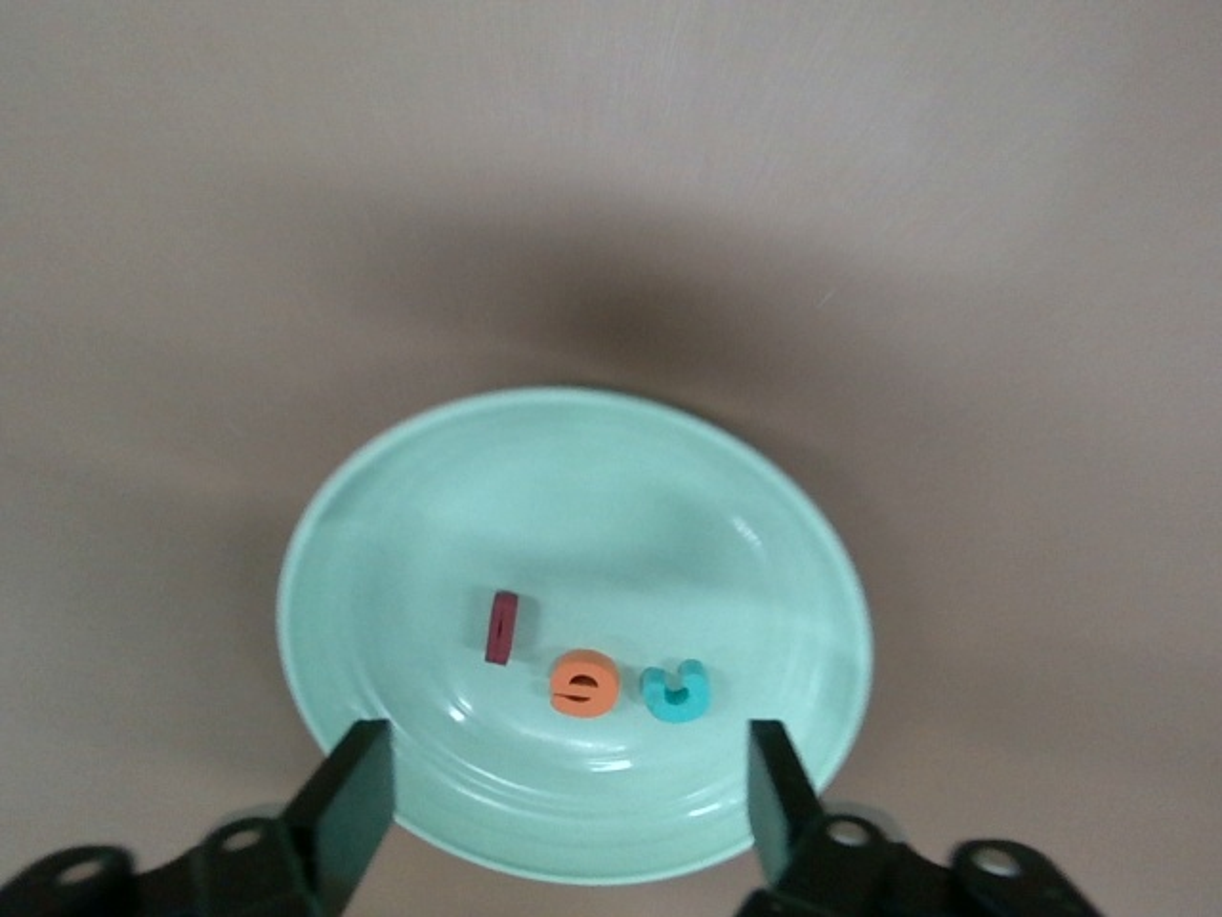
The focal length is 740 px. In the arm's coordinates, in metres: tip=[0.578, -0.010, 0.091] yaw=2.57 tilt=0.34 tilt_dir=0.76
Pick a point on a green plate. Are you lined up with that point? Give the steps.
Green plate: pixel (655, 545)
Going straight down, the gripper lands at: (609, 528)
Offset right in the picture ≈ 0.016 m
Offset up in the picture ≈ -0.006 m
Picture right, in the arm's axes = (cos(yaw), sin(yaw)) = (cos(2.57), sin(2.57)) = (-0.841, 0.541)
Picture up, in the arm's axes = (-sin(yaw), cos(yaw)) = (-0.541, -0.841)
Move = offset right × picture right + offset up × picture up = 0.016 × (-0.841, 0.541) + (-0.006) × (-0.541, -0.841) = (-0.010, 0.014) m
Target = tip + move = (0.578, -0.010) + (-0.010, 0.014) = (0.568, 0.004) m
Length of the move = √((-0.010)² + 0.014²) = 0.017 m
Lined up (within 0.02 m)? 0.017 < 0.02, so yes
